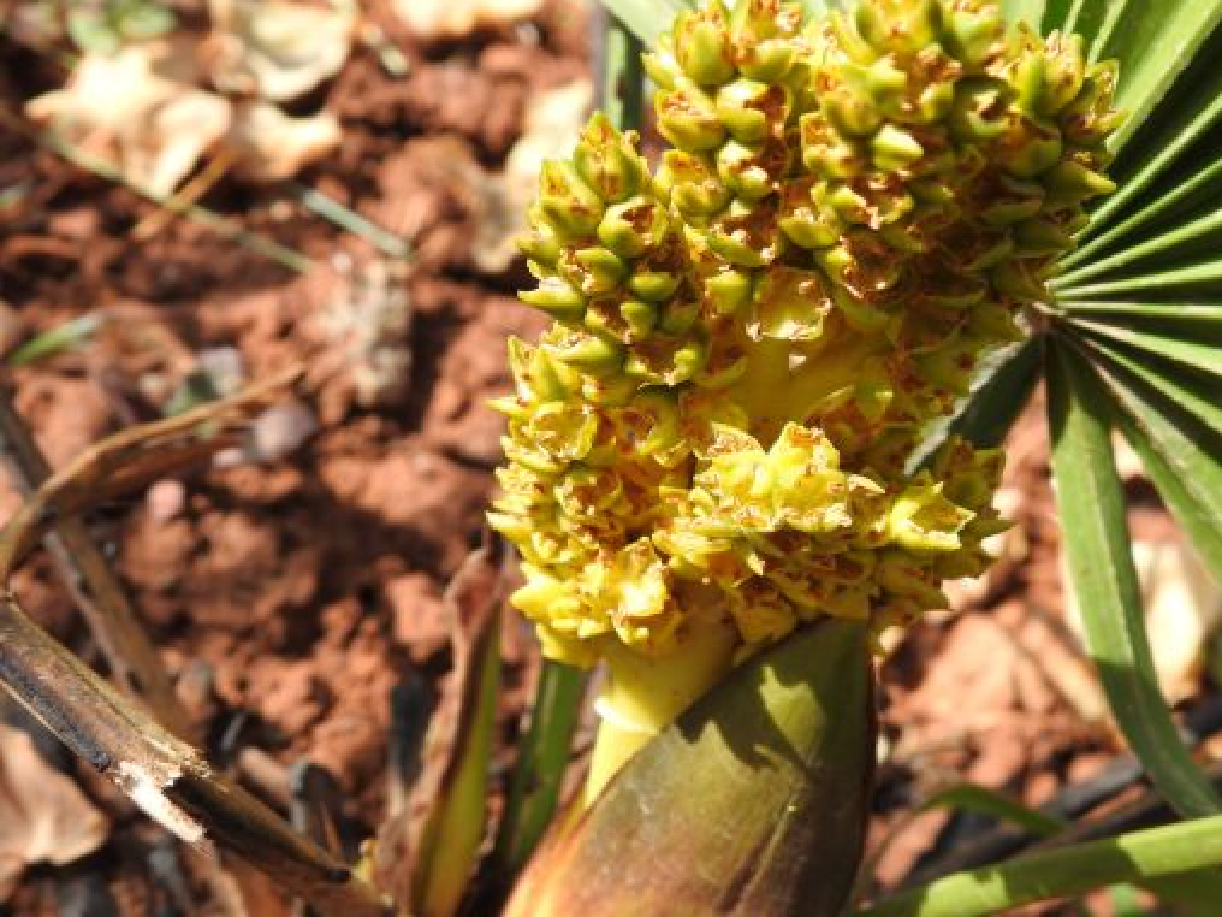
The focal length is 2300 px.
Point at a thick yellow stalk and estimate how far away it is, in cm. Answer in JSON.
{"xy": [653, 696], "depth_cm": 18.8}
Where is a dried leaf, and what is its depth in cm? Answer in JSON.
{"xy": [448, 737], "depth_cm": 21.5}
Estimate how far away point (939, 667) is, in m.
0.267
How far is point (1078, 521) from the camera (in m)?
0.201
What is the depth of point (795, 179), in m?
0.163
